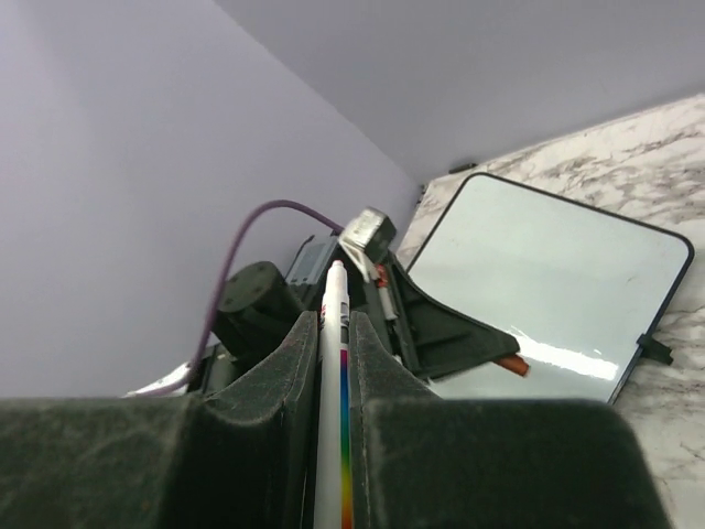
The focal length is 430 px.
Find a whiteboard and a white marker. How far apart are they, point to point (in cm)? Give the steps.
Whiteboard: pixel (574, 278), depth ≈ 52.5 cm
White marker: pixel (334, 311), depth ≈ 14.5 cm
Offset in the image plane ≈ 27.5 cm
Depth offset = 52.5 - 14.5 = 38.0 cm
Straight-line distance = √(offset in the image plane² + depth offset²) = √(27.5² + 38.0²) = 46.9 cm
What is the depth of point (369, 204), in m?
1.064
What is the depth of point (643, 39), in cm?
60.7
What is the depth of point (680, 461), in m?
0.410
